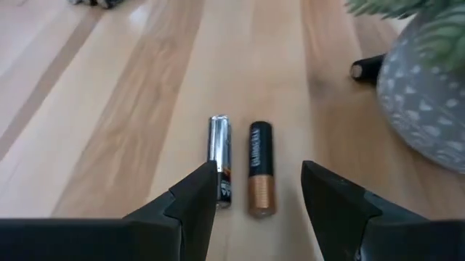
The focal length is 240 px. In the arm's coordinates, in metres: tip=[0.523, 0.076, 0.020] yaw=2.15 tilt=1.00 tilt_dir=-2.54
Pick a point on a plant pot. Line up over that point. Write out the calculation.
Plant pot: pixel (429, 109)
Spot straight below the gripper: (257, 181)
Gap right in the picture: about 0.075 m
Gap up in the picture: about 0.019 m
Picture right, in the arm's axes = (cos(yaw), sin(yaw)) = (cos(2.15), sin(2.15)) = (-0.547, 0.837)
Picture up, in the arm's axes = (-sin(yaw), cos(yaw)) = (-0.837, -0.547)
Move = gap right * picture right + gap up * picture up = 0.075 * (-0.547, 0.837) + 0.019 * (-0.837, -0.547) = (-0.057, 0.052) m
New position = tip + move = (0.523, 0.076) + (-0.057, 0.052) = (0.466, 0.128) m
Distance to move = sqrt((-0.057)^2 + 0.052^2) = 0.077 m
Lined up before the move (within 0.02 m)? 0.077 >= 0.02, so no
